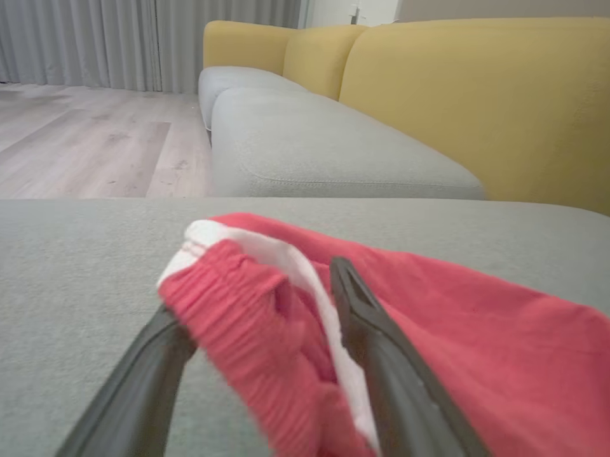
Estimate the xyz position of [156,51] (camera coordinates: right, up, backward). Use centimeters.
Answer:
(-147.2, 176.9, -298.2)

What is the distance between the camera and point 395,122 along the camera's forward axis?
1147 mm

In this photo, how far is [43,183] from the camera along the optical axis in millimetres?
1082

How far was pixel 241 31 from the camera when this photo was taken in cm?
245.7

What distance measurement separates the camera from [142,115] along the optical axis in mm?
2154

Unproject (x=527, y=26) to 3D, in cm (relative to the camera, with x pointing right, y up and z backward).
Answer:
(49.4, 45.1, -74.4)

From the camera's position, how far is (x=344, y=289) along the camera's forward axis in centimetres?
9.2

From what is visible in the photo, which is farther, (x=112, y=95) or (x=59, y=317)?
(x=112, y=95)

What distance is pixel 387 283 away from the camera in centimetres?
18.1

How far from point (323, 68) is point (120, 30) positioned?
236.0cm

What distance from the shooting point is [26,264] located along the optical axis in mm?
208

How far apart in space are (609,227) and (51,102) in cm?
309.3

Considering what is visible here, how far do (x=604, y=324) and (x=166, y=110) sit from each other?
9.008 ft

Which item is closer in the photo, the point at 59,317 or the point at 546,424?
the point at 546,424

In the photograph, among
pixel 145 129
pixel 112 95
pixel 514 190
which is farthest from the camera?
pixel 112 95

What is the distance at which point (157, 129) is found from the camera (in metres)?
1.917

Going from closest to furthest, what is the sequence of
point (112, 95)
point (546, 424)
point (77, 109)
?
point (546, 424)
point (77, 109)
point (112, 95)

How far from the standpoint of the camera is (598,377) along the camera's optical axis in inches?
6.54

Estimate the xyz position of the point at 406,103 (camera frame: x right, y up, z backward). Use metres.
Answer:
(0.336, 0.417, -1.092)

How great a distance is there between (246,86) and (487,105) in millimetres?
1014

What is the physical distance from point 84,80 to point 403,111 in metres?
3.287

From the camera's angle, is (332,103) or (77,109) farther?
(77,109)

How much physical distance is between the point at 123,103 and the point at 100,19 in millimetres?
1043
